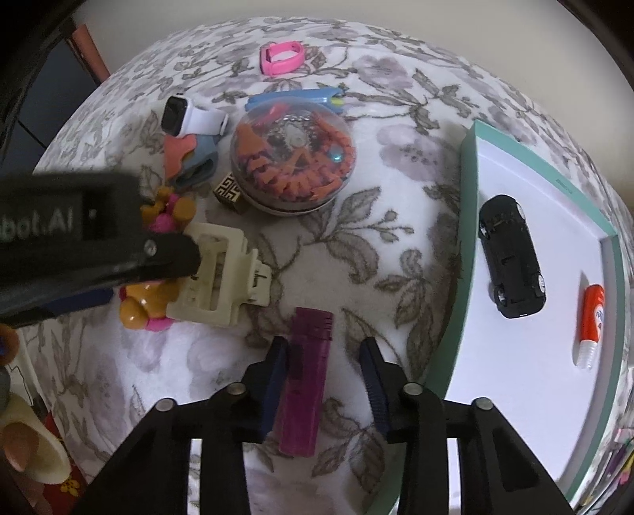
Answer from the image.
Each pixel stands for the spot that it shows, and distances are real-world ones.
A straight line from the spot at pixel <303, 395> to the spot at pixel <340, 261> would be 7.4 cm long.
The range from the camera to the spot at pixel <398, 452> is 10.8 cm.
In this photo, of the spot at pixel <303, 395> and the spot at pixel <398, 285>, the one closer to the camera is the spot at pixel <303, 395>.
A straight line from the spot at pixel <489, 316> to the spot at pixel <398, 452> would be 9.7 cm long.
